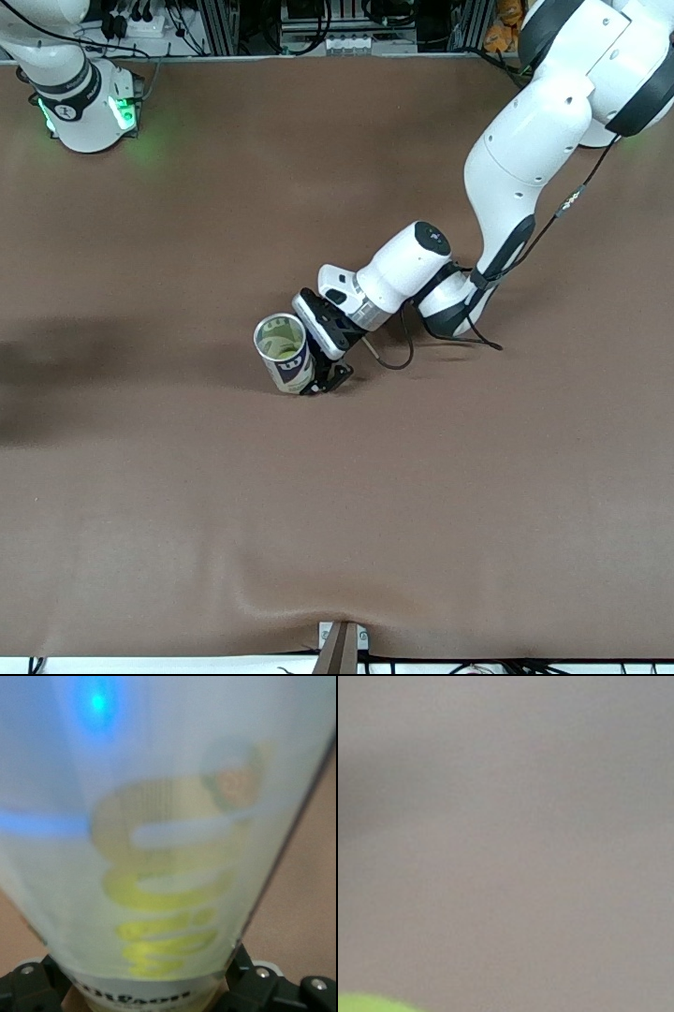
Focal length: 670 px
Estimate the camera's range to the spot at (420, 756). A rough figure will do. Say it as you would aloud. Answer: twenty-nine centimetres
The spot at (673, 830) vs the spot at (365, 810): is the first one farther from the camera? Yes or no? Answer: yes
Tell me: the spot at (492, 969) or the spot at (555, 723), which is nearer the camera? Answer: the spot at (555, 723)
